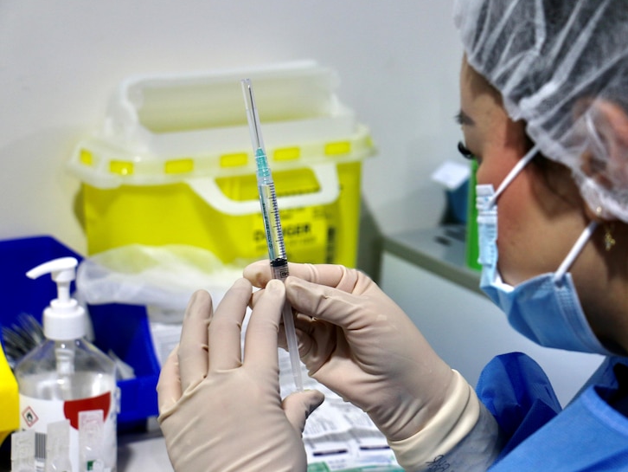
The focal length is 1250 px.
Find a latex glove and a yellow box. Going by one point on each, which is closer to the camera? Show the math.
Latex glove: pixel (365, 346), depth ~ 78.5 cm
Yellow box: pixel (222, 167), depth ~ 105.6 cm
Depths: 78.5 < 105.6
Closer to the camera: latex glove
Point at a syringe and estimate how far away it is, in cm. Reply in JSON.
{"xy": [272, 227], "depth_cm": 80.5}
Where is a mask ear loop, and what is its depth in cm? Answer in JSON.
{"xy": [575, 251], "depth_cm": 72.1}
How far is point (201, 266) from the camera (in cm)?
107.3
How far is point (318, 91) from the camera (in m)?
1.149
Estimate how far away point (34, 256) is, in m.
1.054
